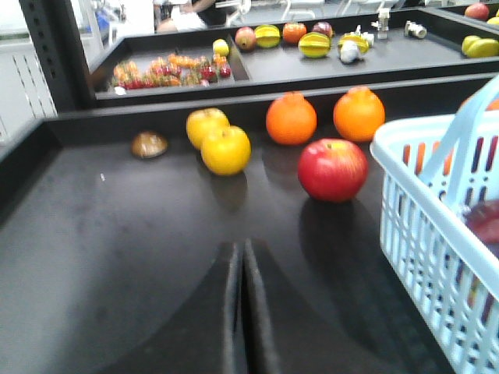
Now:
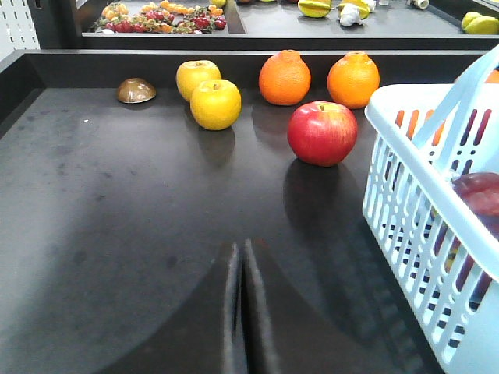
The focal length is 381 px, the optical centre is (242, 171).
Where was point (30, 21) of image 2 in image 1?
[46, 86]
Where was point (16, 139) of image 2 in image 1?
[38, 200]
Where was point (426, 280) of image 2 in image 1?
[452, 315]
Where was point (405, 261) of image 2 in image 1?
[428, 296]
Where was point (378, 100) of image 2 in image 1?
[382, 137]
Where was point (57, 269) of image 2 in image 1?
[80, 328]
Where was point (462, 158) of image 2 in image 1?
[476, 186]
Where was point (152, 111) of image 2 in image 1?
[165, 161]
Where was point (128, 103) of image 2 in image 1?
[142, 157]
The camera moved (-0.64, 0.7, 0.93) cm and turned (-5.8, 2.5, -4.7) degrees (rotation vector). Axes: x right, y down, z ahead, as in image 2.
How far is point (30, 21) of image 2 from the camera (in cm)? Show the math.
Same point in image 1: (46, 86)
Lens distortion: small
Corrected for the turn = (46, 86) rotated by (5.8, -2.5, 4.7) degrees = (28, 24)
Shift in y = 24 - 21 = 3 px, too small to triangulate
Estimated depth: about 78.4 cm
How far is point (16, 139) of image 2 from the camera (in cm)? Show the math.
Same point in image 1: (38, 200)
Lens distortion: small
Corrected for the turn = (38, 200) rotated by (5.8, -2.5, 4.7) degrees = (16, 144)
Shift in y = 144 - 139 = 5 px, too small to triangulate
Estimated depth: about 59.1 cm
